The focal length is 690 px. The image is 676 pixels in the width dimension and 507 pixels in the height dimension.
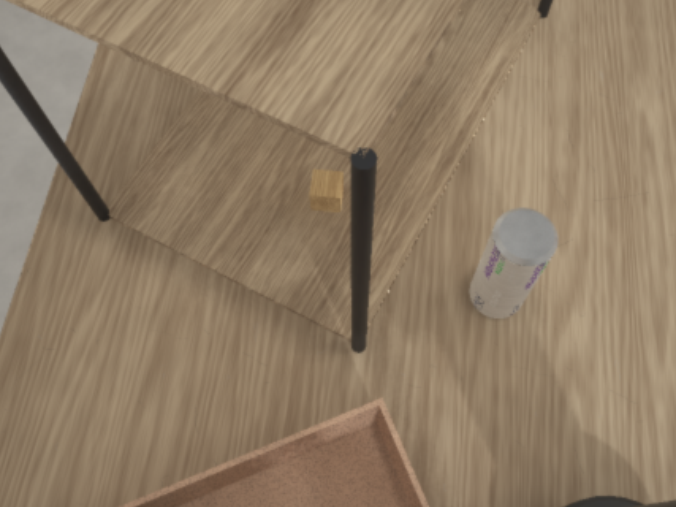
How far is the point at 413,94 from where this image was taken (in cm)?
77.2

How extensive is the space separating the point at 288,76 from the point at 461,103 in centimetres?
42.1

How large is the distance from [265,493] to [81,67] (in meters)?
1.478

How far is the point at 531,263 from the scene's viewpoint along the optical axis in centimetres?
54.6

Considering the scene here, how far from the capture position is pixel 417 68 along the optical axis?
0.385 m

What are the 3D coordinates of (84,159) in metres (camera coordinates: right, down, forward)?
(-0.270, -0.101, 0.750)

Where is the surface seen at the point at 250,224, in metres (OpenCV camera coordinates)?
(-0.088, -0.030, 0.706)

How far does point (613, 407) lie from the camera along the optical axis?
626mm

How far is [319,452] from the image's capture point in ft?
2.006

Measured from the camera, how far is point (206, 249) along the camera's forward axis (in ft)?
2.281

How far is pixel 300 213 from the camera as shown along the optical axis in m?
0.711

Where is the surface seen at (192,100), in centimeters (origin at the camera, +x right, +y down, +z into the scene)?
(-16.1, -16.9, 77.3)

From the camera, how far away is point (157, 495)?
1.742 feet

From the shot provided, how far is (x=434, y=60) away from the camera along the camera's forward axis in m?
0.791
